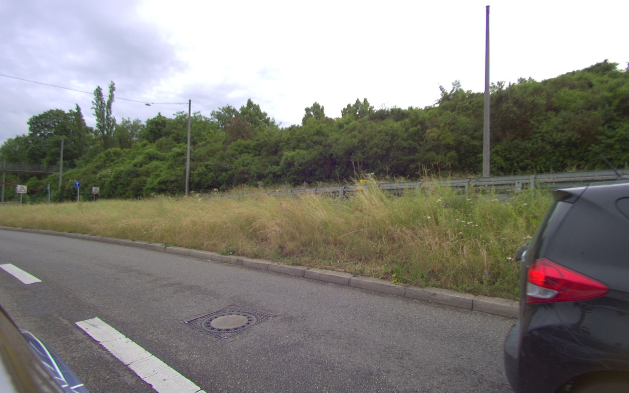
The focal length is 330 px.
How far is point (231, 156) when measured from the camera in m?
37.2

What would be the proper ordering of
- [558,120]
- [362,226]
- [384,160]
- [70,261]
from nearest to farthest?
[362,226]
[70,261]
[558,120]
[384,160]

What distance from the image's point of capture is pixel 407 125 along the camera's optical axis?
25.2 metres

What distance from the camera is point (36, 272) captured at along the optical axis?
6758 millimetres

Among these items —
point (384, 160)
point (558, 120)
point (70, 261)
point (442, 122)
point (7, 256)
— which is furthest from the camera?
point (384, 160)

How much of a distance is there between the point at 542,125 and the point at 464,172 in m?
4.96

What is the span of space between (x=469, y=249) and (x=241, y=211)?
6187 mm

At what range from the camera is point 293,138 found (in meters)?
35.8

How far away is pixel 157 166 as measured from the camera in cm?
4523

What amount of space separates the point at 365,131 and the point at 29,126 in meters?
86.7

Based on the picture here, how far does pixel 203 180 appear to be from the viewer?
115 ft

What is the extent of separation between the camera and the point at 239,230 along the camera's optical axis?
30.4 ft

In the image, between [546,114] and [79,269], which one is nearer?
[79,269]

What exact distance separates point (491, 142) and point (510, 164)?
1736 millimetres

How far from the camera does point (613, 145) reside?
1718 centimetres

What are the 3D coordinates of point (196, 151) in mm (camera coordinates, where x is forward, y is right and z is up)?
(48258, -16761, 6289)

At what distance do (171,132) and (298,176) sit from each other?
46724 mm

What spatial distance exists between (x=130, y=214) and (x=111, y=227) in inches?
63.3

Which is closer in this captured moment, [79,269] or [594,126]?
[79,269]

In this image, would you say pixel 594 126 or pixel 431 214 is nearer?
pixel 431 214

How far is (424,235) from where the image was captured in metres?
6.15

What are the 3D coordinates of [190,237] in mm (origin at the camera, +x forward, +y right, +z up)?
(9408, -3427, -1193)

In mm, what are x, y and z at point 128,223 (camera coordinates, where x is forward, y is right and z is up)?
(11806, -6552, -993)
